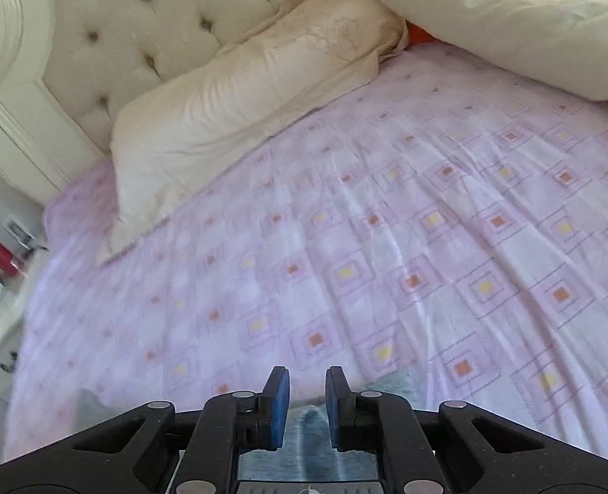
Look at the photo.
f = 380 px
Work out how far the spot at 351,163 is from the camera's viewpoint. Looks like 398 mm.
How far off is the spot at 121,96 from whoever took this picture? It's 814 mm away.
please estimate depth for the spot at 469,105 Approximately 378 mm.
Give the depth of the spot at 526,446 relative to the camera. It's roughly 63 mm from the lens.
Please compute the straight-line distance between the spot at 526,446 and the spot at 121,96. Around 990 mm, point to point.
Camera-to-spot at 163,36 range? Around 759 mm.
